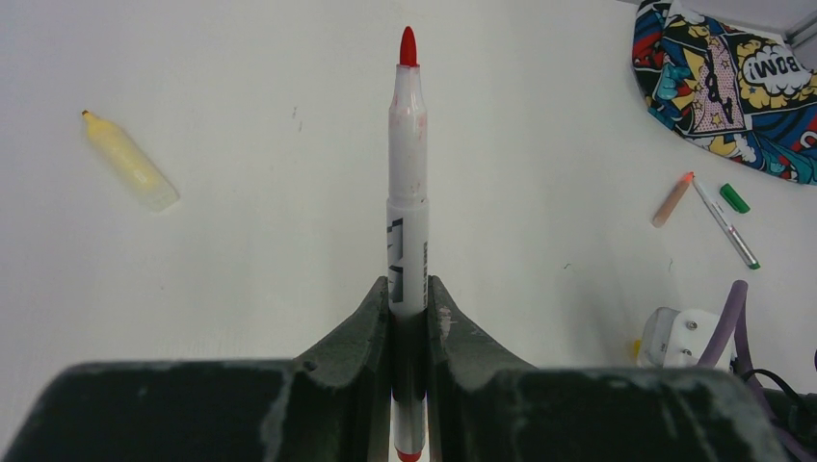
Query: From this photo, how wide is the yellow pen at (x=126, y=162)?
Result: 0.026 metres
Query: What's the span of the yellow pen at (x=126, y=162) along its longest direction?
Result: 0.105 metres
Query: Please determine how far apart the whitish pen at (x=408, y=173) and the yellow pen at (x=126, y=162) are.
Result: 0.333 metres
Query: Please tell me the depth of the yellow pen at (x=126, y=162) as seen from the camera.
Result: 0.327 metres
